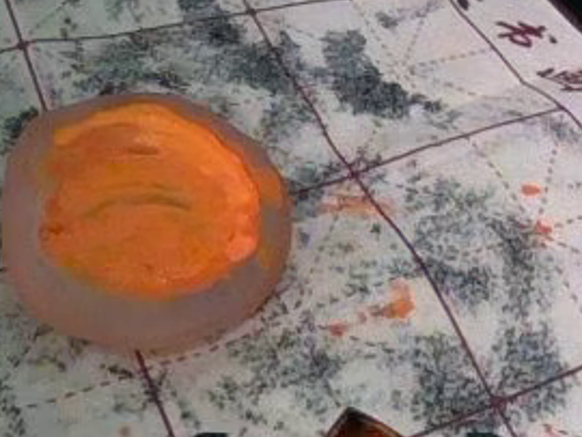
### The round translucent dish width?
The round translucent dish: about 9.1 cm.

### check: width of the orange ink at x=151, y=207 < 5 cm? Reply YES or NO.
NO

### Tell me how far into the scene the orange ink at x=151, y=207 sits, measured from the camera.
Looks like 27.8 cm.

